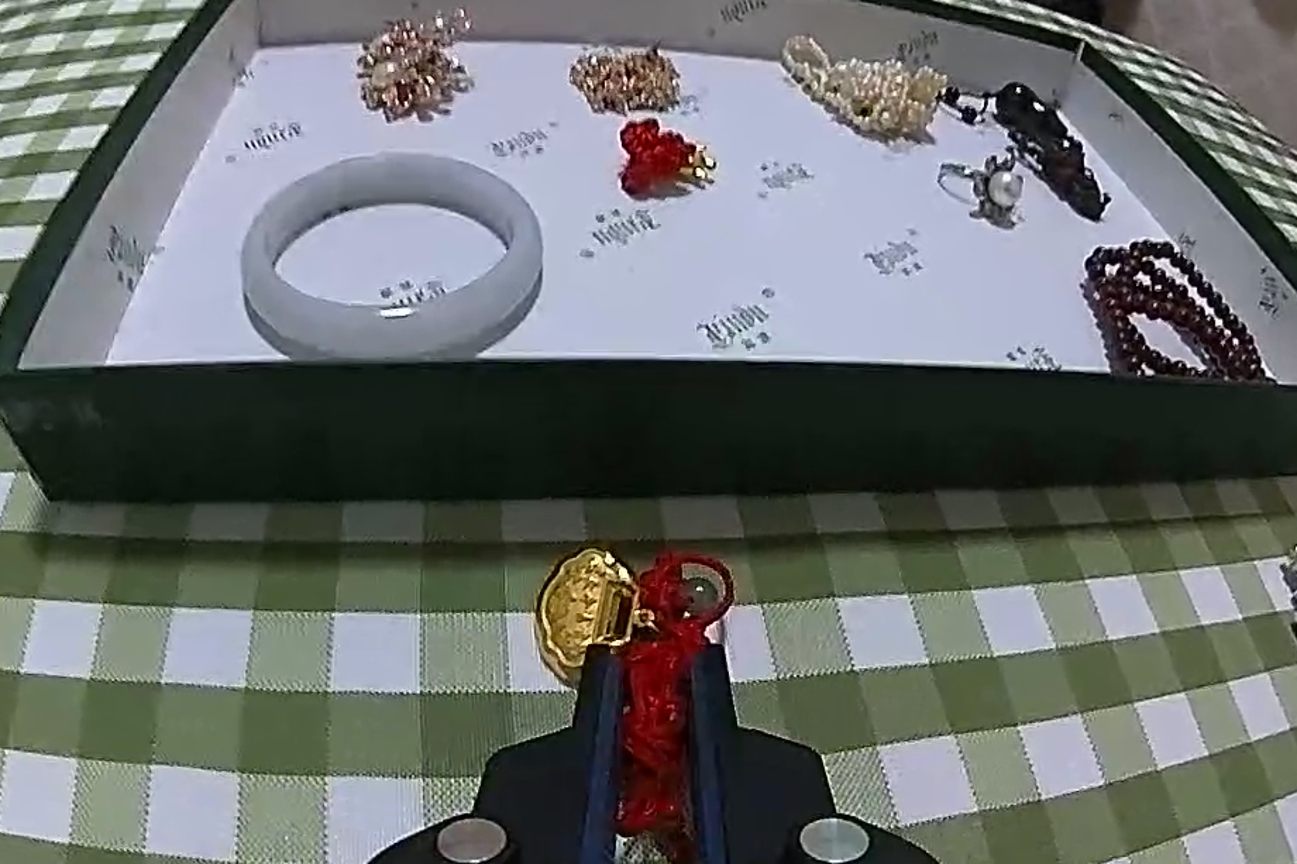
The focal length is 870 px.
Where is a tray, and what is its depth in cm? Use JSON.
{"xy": [808, 322], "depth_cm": 19.9}
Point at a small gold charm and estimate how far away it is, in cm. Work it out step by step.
Location: (588, 602)
Edges: (539, 643), (631, 572)
Size in the image = √((631 − 539)² + (643 − 572)²) = 116 px
Real size ≈ 1.8 cm
Distance from the camera = focal length × real size ÷ size in the image = 870 × 1.8 ÷ 116 = 13.5 cm
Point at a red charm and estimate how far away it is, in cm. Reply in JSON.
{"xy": [652, 805], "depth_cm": 11.2}
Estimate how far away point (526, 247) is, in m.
0.186
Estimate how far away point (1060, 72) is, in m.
0.312
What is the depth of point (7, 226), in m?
0.186
